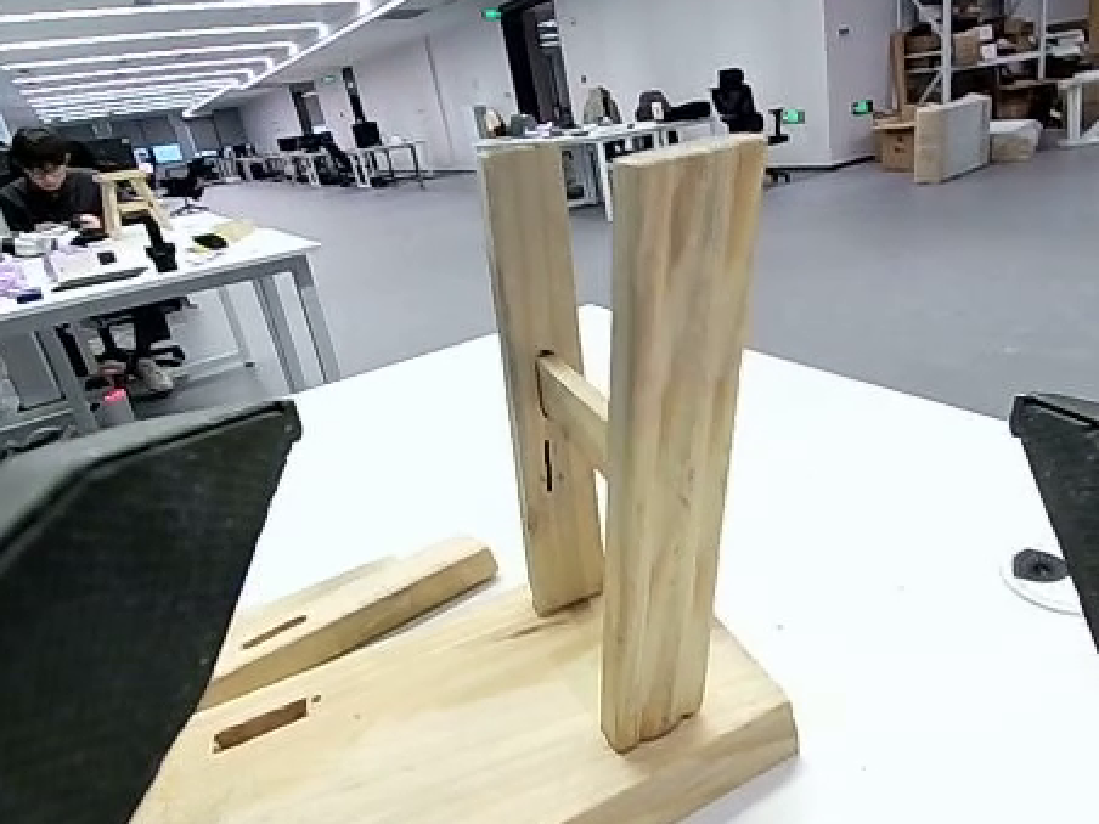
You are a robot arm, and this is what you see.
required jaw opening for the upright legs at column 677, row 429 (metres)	0.04
